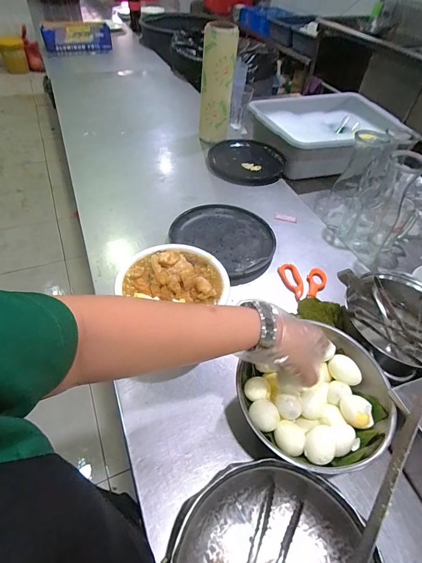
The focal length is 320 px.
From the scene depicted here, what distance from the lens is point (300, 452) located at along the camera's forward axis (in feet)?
1.403

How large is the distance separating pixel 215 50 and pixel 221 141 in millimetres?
280

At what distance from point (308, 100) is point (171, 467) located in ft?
4.623

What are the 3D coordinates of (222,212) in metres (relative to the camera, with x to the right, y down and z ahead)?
(0.030, -0.182, 0.842)

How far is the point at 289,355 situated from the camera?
375mm

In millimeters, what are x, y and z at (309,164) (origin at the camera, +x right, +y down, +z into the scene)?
(344, -408, 1118)

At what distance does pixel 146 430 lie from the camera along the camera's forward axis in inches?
18.90

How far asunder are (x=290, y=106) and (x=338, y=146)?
1.289 ft

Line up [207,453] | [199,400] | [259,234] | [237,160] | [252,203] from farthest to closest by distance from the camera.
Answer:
[237,160] → [252,203] → [259,234] → [199,400] → [207,453]

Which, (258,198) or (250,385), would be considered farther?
(258,198)

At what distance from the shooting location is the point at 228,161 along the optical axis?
3.426ft

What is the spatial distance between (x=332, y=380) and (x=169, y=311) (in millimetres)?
319

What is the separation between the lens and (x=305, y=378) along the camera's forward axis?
407mm

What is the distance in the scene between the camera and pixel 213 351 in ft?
1.194

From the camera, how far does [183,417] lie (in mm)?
499

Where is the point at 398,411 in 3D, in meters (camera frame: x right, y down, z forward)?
(0.262, 0.181, 0.445)

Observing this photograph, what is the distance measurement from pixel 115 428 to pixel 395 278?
1.227 m

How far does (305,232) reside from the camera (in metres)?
0.837

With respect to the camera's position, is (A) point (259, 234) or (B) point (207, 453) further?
(A) point (259, 234)

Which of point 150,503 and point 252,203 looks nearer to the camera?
point 150,503

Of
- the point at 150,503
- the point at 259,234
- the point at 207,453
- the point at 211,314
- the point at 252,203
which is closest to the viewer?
the point at 211,314

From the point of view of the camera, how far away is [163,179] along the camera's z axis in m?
0.963

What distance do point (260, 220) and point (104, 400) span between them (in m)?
1.030
